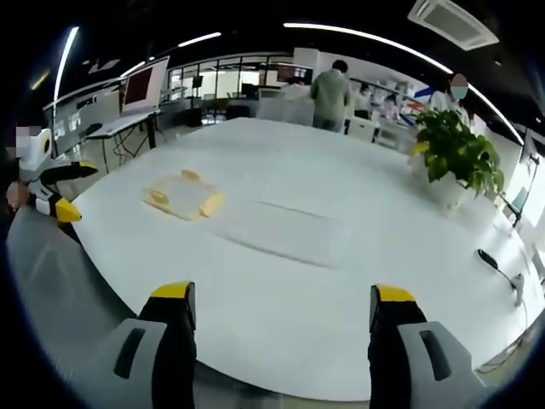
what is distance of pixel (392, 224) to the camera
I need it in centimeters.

33.7 centimeters

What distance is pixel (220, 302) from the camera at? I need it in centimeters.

18.1 centimeters

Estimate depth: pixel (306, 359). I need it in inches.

5.3 inches

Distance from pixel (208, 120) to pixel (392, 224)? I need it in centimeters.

480.6 centimeters

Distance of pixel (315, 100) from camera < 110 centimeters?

No

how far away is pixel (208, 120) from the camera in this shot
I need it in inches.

158.3 inches

